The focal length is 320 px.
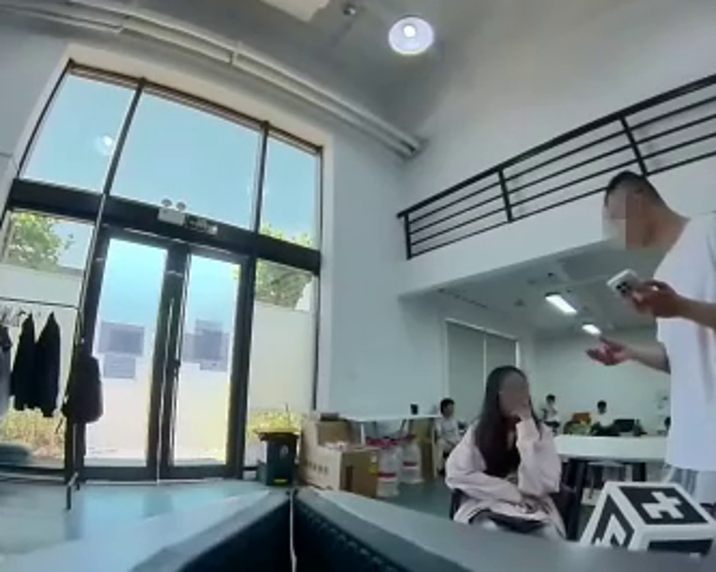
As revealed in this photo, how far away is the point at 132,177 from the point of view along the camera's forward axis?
278.2 centimetres

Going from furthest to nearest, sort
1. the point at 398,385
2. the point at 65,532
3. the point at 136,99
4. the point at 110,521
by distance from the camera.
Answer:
the point at 398,385, the point at 136,99, the point at 110,521, the point at 65,532

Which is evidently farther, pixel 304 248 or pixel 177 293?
pixel 304 248

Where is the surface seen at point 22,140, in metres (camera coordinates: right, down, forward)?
(-2.879, -1.494, 1.905)

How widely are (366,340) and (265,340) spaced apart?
1255mm

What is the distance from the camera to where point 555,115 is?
135.20 inches

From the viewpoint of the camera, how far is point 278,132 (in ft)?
13.749

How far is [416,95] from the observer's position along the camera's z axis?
498.2 centimetres

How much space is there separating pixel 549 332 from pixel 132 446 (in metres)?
8.200

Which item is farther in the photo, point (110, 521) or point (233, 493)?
point (233, 493)

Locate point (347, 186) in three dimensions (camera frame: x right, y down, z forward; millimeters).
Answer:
(-122, -1335, 4336)

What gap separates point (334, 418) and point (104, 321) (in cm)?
241.6

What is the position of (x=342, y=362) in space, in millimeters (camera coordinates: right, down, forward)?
(-159, 869, 3632)

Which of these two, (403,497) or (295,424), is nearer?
(403,497)

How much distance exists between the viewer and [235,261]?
3369 millimetres

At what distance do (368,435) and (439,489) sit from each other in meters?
0.925

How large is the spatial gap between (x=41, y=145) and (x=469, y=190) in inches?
190.05

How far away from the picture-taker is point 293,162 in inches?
168.20

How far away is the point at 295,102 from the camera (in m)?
4.088

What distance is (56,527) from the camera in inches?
41.07

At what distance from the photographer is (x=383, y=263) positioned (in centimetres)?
445.2

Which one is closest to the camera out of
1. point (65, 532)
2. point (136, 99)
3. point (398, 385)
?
point (65, 532)

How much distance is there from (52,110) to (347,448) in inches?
177.96
